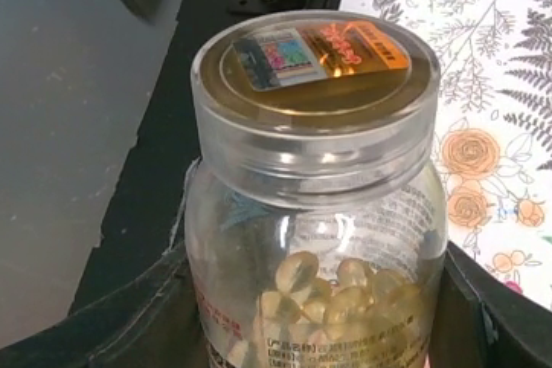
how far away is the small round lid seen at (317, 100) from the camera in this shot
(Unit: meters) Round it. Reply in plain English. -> Seen from the camera, the small round lid seen at (317, 100) lies at a depth of 0.09 meters.
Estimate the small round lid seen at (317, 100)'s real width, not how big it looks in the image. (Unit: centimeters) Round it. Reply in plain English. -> The span of the small round lid seen at (317, 100) from edge to edge is 4 centimeters.
